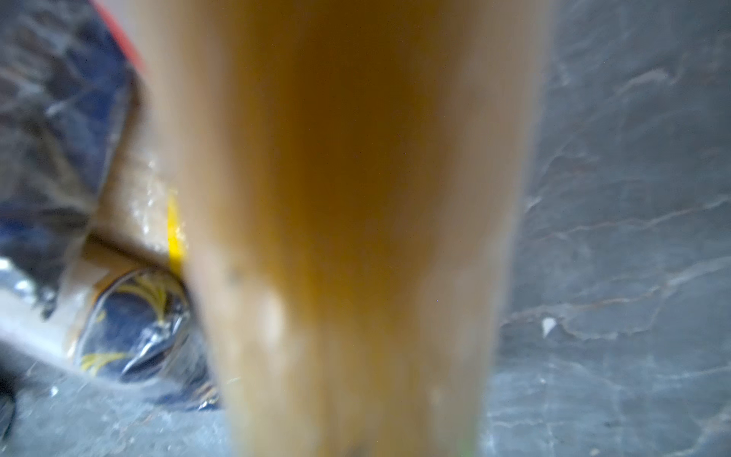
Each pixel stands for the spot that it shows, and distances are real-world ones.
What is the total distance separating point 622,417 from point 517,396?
3.9cm

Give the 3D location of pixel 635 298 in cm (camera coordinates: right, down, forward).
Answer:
(10.0, 2.3, 8.9)

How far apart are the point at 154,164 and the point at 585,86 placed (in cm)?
12.9

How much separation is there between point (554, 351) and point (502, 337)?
20mm

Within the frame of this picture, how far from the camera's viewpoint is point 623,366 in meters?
0.096

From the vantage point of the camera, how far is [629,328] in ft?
0.303

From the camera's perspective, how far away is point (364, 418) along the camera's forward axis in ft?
0.214

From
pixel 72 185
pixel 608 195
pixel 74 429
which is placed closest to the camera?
pixel 72 185

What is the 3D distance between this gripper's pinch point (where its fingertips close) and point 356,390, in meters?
0.020

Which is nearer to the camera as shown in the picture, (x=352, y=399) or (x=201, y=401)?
(x=352, y=399)

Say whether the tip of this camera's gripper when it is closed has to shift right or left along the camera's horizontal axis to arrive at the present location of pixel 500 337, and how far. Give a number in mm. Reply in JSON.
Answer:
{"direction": "right", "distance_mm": 60}

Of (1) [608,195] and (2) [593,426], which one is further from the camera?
(2) [593,426]

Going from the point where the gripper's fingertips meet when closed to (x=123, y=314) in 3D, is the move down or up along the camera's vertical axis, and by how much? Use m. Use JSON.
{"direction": "up", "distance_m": 0.028}

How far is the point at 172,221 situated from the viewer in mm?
77

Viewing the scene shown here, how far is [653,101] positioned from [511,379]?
0.100 meters

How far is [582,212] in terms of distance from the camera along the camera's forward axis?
3.36 inches

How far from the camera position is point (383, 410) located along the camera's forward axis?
111 mm

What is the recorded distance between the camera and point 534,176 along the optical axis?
8.5 centimetres

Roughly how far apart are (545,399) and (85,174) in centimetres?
17.0

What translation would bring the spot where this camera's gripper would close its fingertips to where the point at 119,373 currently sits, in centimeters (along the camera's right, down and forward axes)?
(-6.7, -1.0, -1.9)

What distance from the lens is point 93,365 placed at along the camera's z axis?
0.074m

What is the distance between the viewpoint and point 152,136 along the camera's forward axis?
7.1 centimetres

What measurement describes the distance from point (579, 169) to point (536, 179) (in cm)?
1.3

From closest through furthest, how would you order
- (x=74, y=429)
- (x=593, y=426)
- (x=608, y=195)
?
(x=608, y=195)
(x=593, y=426)
(x=74, y=429)

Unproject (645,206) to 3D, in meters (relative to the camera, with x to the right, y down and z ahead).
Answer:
(0.095, -0.006, 0.082)

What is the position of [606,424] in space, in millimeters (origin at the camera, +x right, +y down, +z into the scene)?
(103, 74, 103)
